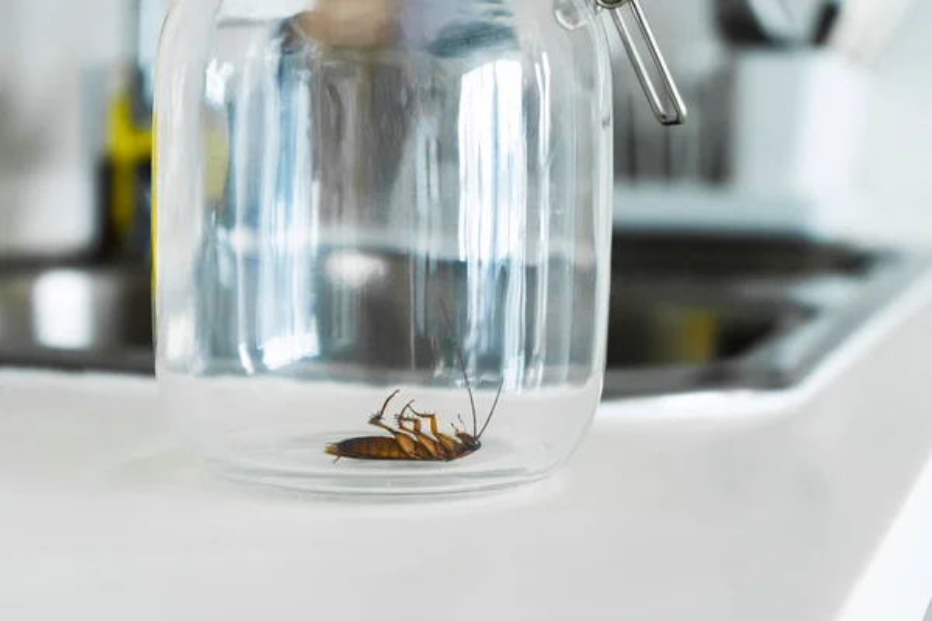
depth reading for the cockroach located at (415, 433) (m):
0.397
